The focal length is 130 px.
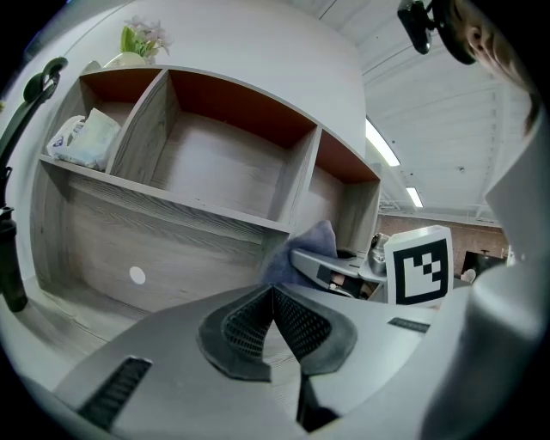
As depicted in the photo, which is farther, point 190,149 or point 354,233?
point 354,233

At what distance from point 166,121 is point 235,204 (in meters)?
0.248

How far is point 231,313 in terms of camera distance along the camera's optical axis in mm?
62

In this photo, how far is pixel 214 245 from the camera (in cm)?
28.6

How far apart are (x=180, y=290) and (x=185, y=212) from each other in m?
0.197

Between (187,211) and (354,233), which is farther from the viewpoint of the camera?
(354,233)

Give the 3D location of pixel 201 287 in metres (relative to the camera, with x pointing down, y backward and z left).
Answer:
(0.169, -0.283, 0.176)

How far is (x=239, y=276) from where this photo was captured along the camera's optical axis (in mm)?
316

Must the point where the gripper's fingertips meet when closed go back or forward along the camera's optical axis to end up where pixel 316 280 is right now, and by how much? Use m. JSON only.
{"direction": "forward", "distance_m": 0.034}

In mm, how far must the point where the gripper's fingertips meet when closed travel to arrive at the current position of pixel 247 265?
231

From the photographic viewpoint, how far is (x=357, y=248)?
32.7 cm

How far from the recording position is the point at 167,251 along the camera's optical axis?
24.8 centimetres

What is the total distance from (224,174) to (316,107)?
1.287 feet

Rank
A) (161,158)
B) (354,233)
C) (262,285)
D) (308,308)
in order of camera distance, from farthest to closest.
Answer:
(354,233)
(161,158)
(262,285)
(308,308)

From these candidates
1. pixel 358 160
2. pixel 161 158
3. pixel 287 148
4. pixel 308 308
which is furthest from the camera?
pixel 287 148

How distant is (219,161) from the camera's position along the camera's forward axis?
27.5cm

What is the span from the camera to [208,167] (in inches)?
10.53

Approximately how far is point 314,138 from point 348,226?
290 millimetres

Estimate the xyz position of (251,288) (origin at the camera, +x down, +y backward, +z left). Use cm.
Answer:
(5.5, -9.7, 1.6)

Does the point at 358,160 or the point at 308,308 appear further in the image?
the point at 358,160

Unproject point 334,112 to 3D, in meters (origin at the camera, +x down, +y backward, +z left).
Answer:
(-0.414, -0.379, -0.241)

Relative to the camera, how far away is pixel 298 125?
0.737 feet

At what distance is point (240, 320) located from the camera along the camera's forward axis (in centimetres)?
6.6

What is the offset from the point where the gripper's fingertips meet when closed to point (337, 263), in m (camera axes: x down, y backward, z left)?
(-0.004, -0.025, -0.067)

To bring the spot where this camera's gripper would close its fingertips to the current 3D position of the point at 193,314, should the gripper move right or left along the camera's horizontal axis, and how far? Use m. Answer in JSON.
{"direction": "left", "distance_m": 0.051}

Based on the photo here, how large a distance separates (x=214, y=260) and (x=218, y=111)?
347mm
